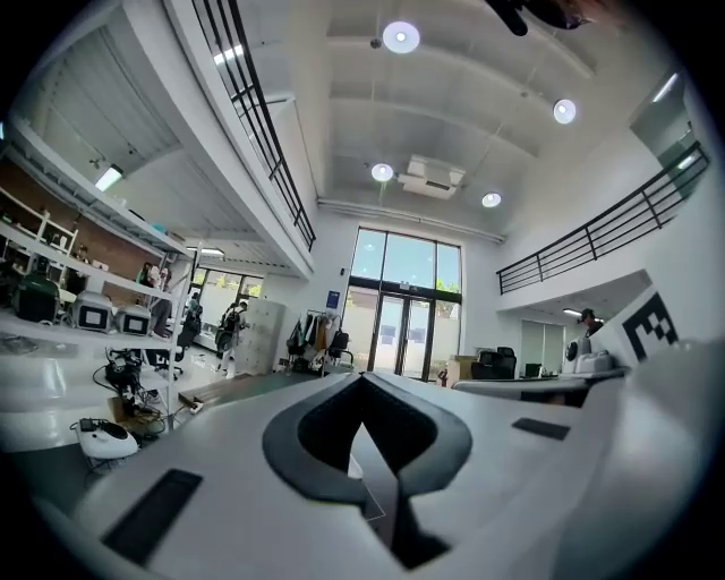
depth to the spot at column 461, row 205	527cm
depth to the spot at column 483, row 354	184cm
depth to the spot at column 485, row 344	433cm
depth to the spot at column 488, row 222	524cm
